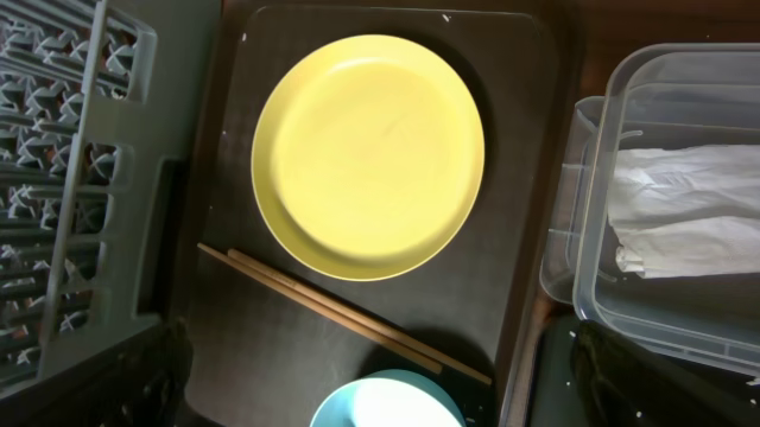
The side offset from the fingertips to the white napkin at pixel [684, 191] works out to 0.188m right.
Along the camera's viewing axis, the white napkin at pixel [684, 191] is 0.233m out.
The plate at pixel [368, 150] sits 0.229m from the gripper's fingertips.
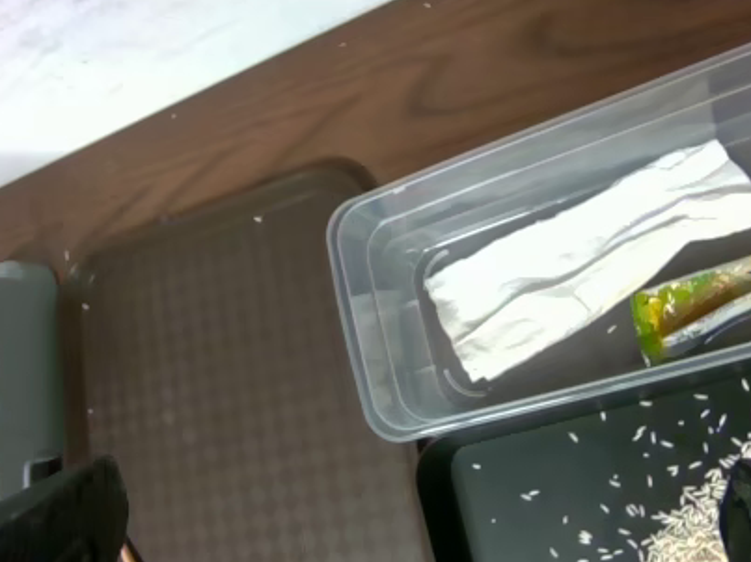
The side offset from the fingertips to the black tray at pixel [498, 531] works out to 0.050m right.
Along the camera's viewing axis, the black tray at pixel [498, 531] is 0.373m out.
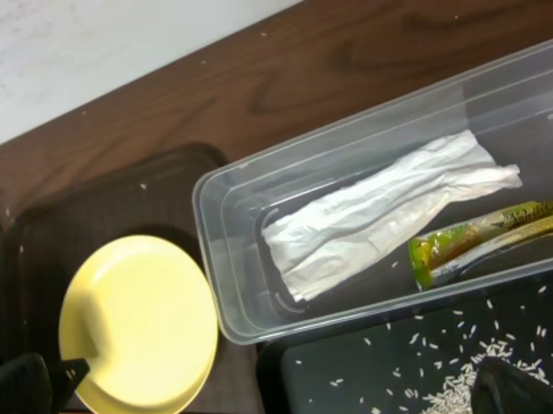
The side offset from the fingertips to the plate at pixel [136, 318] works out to 0.125m left.
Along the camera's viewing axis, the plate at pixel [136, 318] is 0.446m out.
